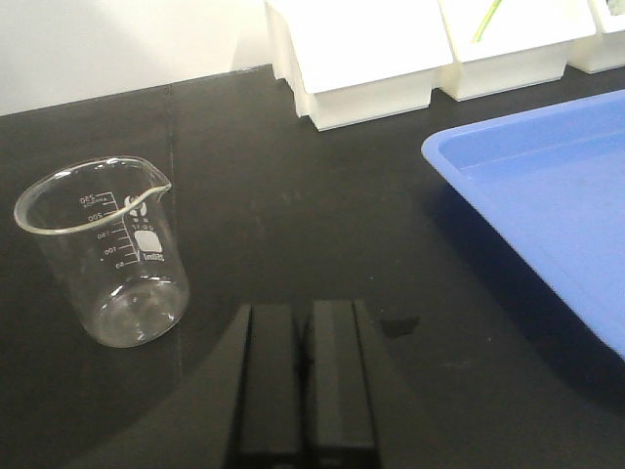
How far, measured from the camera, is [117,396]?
28.1 cm

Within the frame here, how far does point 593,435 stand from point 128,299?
0.255 meters

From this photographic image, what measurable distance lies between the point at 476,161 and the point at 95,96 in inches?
21.66

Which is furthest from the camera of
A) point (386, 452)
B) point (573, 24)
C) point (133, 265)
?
point (573, 24)

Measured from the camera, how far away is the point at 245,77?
69.7cm

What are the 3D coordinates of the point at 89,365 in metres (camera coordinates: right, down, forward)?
(-0.134, 0.094, 0.301)

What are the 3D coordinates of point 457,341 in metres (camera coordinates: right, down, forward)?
(0.089, 0.073, 0.282)

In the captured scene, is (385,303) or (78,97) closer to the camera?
(385,303)

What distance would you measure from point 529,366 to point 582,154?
236 millimetres

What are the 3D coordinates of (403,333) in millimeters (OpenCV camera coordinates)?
(60, 71, 292)

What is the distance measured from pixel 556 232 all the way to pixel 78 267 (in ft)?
1.027

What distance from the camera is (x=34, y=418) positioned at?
0.275 metres

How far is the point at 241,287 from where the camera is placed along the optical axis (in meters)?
0.340

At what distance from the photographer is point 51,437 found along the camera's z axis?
26.4 cm

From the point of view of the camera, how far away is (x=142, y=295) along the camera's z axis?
29.0 cm

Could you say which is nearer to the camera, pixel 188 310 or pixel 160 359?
pixel 160 359

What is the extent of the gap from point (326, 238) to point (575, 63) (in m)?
0.409

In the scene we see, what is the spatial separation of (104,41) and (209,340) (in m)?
0.530

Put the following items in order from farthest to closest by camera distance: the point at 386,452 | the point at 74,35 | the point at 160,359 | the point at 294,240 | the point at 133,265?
1. the point at 74,35
2. the point at 294,240
3. the point at 160,359
4. the point at 133,265
5. the point at 386,452

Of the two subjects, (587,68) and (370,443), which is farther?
(587,68)

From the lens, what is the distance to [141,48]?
68.4cm

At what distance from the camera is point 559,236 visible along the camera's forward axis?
341mm

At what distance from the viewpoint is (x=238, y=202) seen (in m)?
0.431
